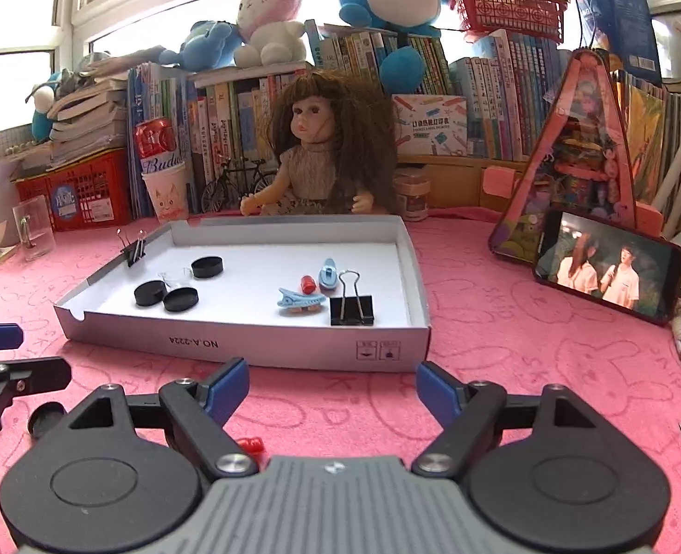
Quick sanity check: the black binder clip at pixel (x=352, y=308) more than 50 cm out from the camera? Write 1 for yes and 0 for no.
0
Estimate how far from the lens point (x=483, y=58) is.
About 45.7 cm.
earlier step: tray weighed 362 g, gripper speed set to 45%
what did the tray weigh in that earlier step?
362 g
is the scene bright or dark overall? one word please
bright
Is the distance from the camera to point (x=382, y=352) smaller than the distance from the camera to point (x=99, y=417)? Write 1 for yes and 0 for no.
0
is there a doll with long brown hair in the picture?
yes, there's one sitting in front of the books.
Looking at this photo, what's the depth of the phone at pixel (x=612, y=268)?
About 26.0 cm.
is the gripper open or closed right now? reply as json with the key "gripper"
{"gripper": "open"}
